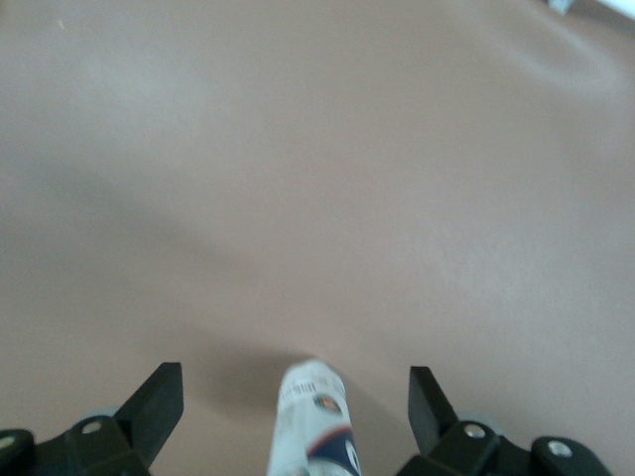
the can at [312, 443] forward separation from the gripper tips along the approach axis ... 117 millimeters
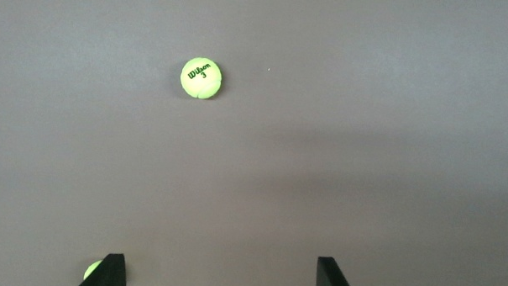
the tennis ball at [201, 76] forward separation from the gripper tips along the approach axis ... 379 millimeters
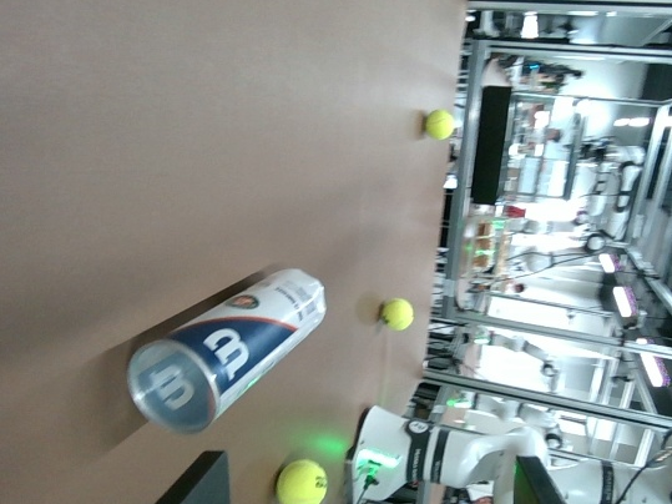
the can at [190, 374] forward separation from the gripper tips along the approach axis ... 188 millimeters
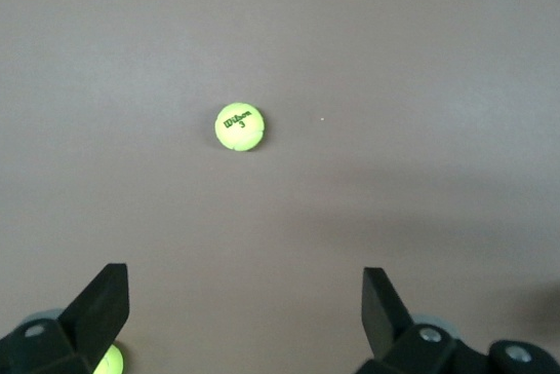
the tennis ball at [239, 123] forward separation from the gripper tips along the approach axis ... 383 millimeters
